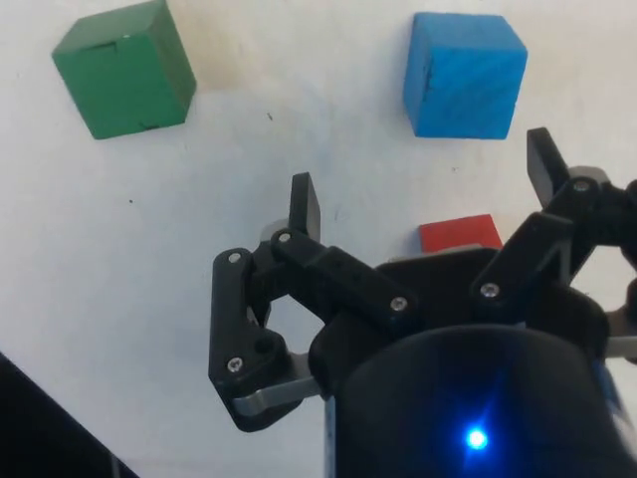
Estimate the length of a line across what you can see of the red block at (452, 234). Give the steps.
Actual size ≈ 5.0 cm
Edges: (420, 237), (497, 231)
Size in the image = √((497 − 420)² + (237 − 231)²) = 77 px
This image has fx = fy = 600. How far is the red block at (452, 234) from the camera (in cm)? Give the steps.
Distance = focal length × actual size ÷ size in the image = 600 × 5.0 ÷ 77 = 39.0 cm
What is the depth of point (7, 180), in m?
0.393
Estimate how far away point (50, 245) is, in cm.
42.7
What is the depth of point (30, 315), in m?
0.470
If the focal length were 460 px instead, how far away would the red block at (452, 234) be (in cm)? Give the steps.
Distance = focal length × actual size ÷ size in the image = 460 × 5.0 ÷ 77 = 29.9 cm
